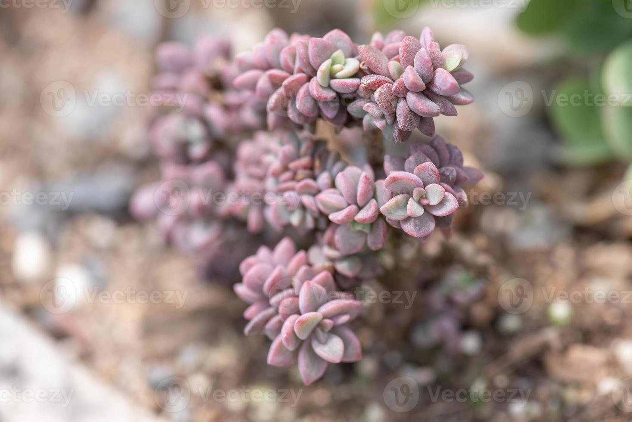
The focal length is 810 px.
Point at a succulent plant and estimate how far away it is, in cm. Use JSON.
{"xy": [305, 172], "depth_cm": 21.8}
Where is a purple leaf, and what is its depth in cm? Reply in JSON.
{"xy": [310, 364], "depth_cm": 20.8}
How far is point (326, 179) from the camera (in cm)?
21.4
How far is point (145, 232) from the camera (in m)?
0.32
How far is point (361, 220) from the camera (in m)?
0.20
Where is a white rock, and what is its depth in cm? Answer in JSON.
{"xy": [31, 257], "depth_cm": 30.5}
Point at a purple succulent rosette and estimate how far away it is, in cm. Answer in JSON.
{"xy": [298, 311], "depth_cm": 20.9}
